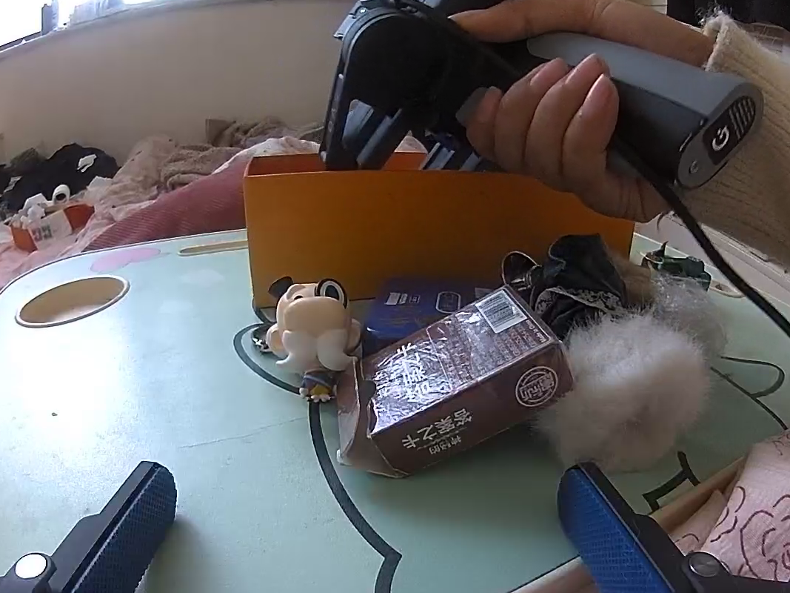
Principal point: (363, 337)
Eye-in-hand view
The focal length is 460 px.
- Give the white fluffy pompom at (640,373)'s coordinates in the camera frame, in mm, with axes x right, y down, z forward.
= (75, 10, 108)
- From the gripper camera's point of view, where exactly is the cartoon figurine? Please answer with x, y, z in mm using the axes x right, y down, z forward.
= (-16, -2, 149)
